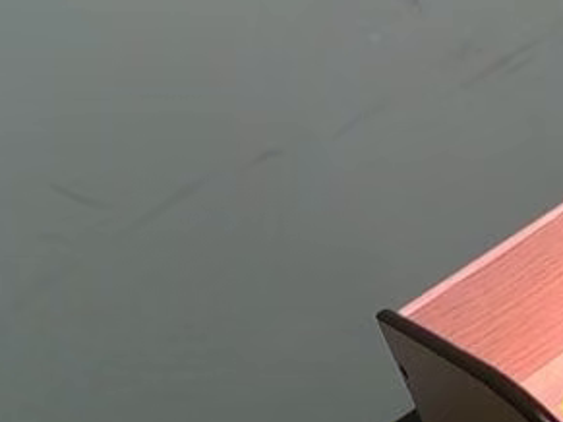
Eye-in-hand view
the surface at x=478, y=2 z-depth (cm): 41
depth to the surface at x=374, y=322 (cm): 45
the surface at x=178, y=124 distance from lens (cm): 39
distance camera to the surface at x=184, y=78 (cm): 39
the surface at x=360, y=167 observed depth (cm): 42
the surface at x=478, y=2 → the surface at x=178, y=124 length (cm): 18
